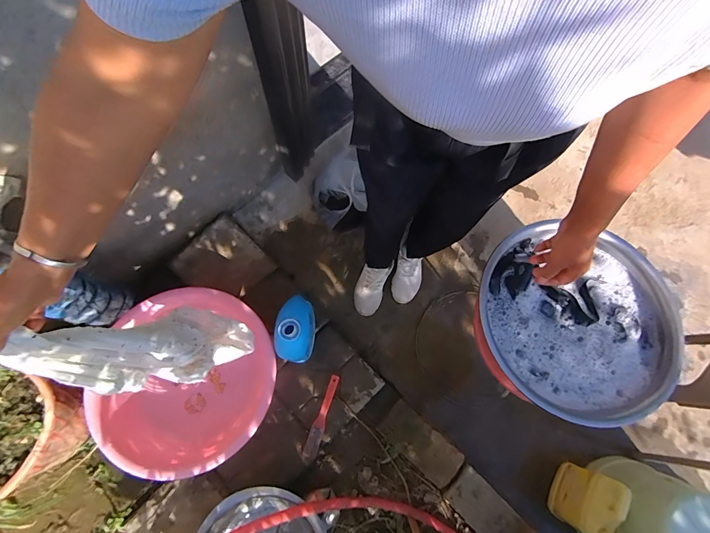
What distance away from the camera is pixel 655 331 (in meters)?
0.63

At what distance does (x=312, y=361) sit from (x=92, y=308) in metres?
0.57

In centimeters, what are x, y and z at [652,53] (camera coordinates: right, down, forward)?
(17.8, -12.8, 20.7)

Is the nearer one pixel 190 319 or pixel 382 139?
pixel 382 139

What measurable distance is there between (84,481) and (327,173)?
1.07 m

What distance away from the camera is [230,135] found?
90.8 centimetres

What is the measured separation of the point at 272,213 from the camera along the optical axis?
1.20 meters

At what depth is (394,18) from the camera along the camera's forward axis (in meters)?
0.22

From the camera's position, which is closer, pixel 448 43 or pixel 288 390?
pixel 448 43

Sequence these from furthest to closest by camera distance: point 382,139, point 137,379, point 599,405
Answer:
point 137,379, point 599,405, point 382,139

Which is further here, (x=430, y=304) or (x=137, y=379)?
(x=430, y=304)

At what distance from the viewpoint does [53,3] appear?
0.49 m

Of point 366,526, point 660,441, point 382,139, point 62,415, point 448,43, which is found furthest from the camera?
point 660,441

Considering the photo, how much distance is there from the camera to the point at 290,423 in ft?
3.27

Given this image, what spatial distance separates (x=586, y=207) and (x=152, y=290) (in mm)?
1115

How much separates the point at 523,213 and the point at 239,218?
1020mm

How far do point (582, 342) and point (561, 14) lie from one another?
60.2 cm

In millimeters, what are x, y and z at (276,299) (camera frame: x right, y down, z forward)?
(-254, 106, 1119)

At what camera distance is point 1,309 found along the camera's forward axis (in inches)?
13.39

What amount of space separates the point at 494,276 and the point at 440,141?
28.7 cm

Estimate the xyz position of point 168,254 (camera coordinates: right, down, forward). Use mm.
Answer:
(-570, -38, 1055)

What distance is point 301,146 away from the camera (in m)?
1.14

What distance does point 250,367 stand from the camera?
3.196ft
